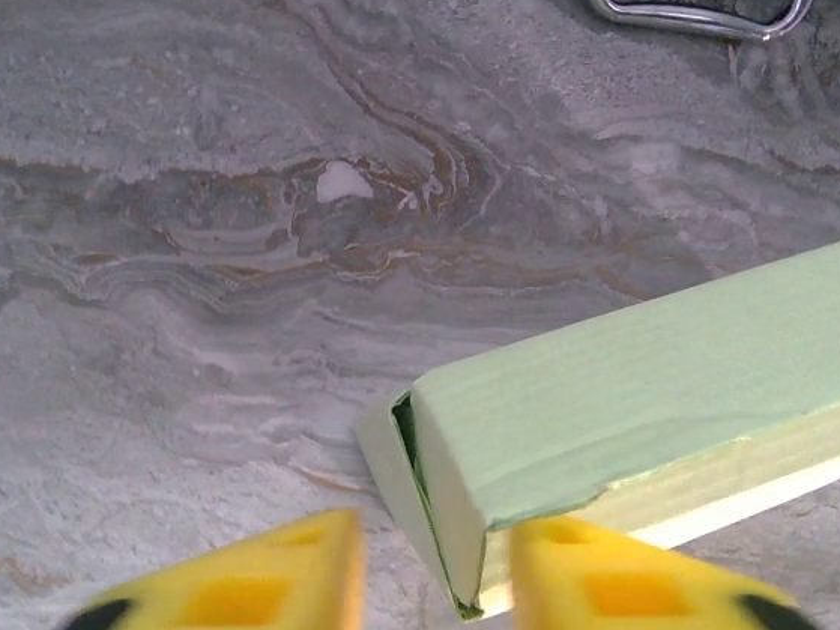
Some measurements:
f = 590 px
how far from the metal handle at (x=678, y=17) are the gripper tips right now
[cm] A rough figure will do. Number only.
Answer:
27
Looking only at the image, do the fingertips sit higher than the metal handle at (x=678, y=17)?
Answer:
no
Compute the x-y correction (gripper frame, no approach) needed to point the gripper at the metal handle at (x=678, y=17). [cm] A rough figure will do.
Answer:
11 right; 8 up
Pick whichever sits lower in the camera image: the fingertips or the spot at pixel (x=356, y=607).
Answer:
the spot at pixel (x=356, y=607)
